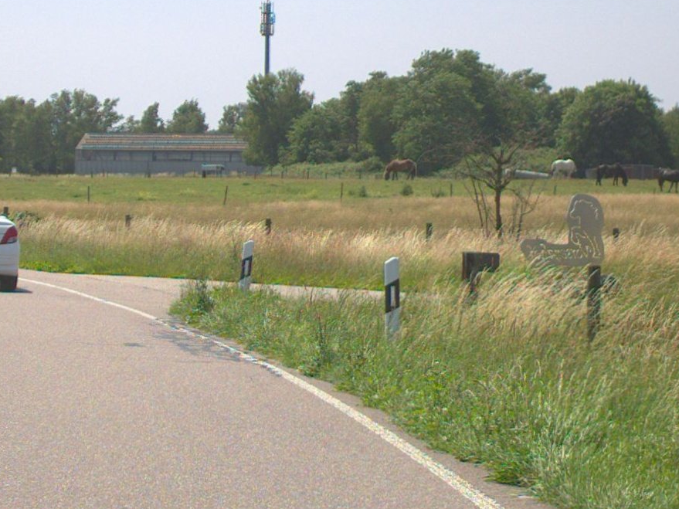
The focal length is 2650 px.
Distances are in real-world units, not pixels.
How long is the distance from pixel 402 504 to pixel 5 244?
2343 cm

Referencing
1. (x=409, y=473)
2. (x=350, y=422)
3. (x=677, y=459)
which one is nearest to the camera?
(x=677, y=459)

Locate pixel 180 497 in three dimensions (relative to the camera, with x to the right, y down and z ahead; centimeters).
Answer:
(-86, 131, 1435)

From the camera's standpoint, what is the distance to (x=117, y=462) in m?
16.1

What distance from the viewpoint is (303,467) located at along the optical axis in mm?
16220

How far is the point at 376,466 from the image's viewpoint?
16386 mm

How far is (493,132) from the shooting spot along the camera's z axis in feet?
156

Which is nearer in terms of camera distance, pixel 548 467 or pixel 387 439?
pixel 548 467

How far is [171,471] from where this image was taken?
617 inches

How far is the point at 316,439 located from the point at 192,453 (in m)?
1.50

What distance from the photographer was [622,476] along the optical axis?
1375 centimetres

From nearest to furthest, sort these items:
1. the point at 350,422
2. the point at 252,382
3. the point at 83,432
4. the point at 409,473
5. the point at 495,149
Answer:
the point at 409,473, the point at 83,432, the point at 350,422, the point at 252,382, the point at 495,149

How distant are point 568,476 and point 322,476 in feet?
6.92

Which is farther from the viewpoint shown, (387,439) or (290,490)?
(387,439)

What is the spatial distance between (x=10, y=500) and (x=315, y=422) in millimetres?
5796

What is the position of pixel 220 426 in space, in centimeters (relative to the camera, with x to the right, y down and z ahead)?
(-85, 123, 1899)

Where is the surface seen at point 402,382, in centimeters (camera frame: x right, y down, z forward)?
(48, 97, 2028)

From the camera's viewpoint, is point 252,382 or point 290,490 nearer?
point 290,490

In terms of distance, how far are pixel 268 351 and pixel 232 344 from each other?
8.59ft

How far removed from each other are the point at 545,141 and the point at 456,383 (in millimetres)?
27517

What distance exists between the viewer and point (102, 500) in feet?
45.9

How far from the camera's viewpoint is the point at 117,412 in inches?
773

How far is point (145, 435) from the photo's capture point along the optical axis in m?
18.0
